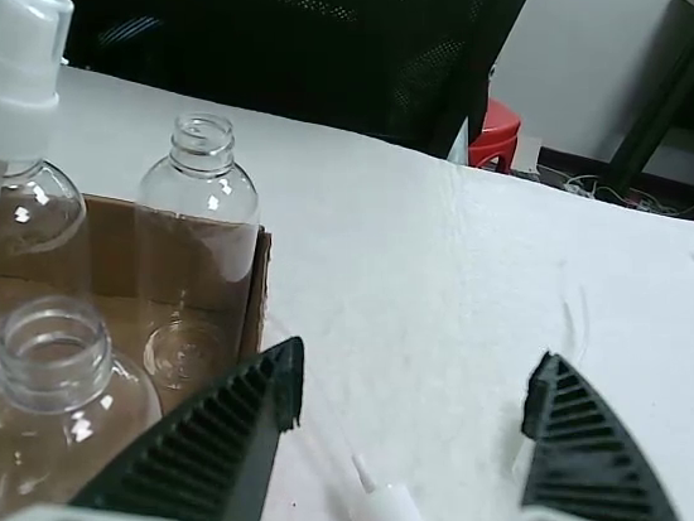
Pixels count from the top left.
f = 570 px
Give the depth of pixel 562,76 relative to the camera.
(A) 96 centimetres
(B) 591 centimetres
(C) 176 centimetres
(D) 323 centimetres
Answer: C
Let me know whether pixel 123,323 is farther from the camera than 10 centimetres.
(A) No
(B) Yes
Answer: B
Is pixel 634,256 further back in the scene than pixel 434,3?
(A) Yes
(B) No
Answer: B
